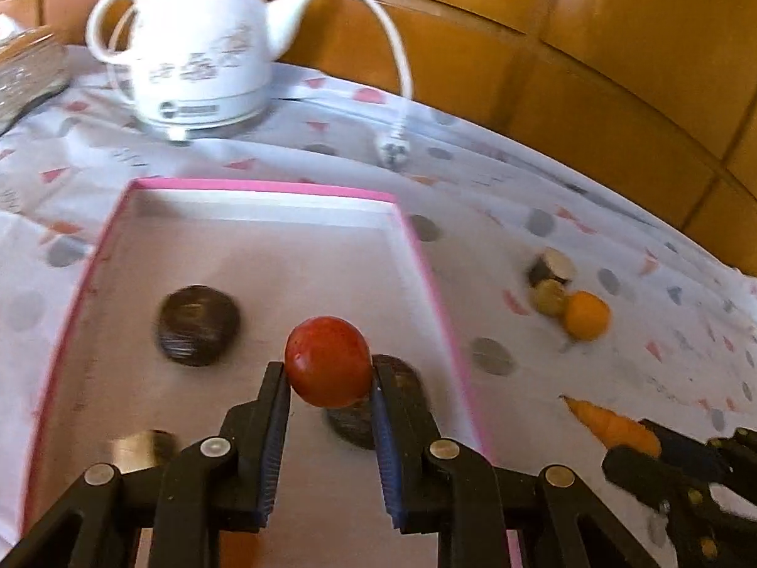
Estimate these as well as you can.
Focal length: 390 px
So between the red tomato near x=328, y=362 and the dark round fruit near x=199, y=320, which one is the smaller item in reality?
A: the red tomato B: the dark round fruit
=> A: the red tomato
Which horizontal direction does the orange near x=587, y=314 take toward the dark round fruit near x=199, y=320 in this image, right or left?
A: left B: right
=> A: left
Which direction, right or left, gets the red tomato near x=328, y=362 over to the orange near x=587, y=314?
A: left B: right
=> B: right
Taking the dark round fruit near x=199, y=320 as the reference, is the red tomato near x=328, y=362 farther or closer from the camera's point of view?
A: farther B: closer
=> B: closer
With the red tomato near x=328, y=362 as the destination, does the orange near x=587, y=314 travel closer to the camera or farther from the camera?
A: closer B: farther
=> A: closer
